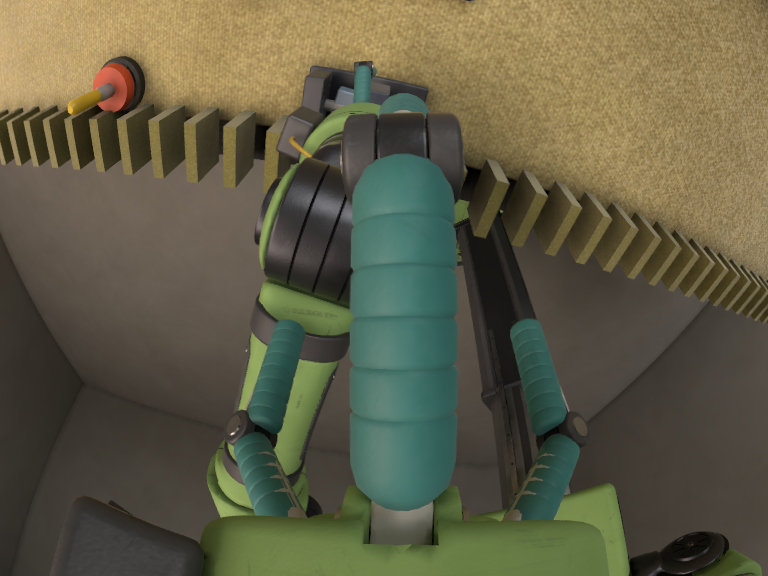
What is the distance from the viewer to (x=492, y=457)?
3112mm

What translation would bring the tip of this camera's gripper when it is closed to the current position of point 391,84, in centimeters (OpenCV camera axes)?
(0.0, -22.7, 24.4)

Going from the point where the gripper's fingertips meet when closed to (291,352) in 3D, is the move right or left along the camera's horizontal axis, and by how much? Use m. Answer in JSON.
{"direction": "left", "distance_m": 0.045}

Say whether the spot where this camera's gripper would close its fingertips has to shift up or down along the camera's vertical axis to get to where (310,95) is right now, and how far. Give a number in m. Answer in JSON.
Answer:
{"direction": "up", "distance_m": 0.198}

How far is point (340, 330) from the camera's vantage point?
181mm

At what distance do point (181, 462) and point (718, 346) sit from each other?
4.08 metres

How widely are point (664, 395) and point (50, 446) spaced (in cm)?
503.5

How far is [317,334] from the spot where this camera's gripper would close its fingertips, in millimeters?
66

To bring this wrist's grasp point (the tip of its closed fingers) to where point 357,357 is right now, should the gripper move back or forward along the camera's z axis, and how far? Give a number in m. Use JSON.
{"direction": "back", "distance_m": 0.090}

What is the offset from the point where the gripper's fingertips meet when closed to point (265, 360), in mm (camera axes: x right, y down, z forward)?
(-54, 33, 3)

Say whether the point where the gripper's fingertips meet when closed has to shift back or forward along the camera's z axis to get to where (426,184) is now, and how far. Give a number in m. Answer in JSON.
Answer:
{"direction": "back", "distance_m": 0.090}

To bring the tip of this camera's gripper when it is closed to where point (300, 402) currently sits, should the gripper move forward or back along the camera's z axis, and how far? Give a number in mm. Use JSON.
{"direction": "forward", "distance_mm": 51}

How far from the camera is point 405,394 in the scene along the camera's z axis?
39 millimetres

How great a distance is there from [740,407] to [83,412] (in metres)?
5.08

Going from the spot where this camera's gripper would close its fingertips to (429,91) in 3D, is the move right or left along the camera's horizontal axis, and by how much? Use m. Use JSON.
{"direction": "right", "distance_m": 0.045}

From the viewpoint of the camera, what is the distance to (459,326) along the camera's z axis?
6.150 feet

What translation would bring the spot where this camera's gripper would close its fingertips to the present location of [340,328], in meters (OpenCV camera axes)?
(-0.030, 0.025, 0.048)

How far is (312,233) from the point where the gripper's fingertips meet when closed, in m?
0.05

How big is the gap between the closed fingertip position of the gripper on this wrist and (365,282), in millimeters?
91

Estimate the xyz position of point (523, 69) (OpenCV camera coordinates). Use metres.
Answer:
(0.165, -0.258, 0.360)
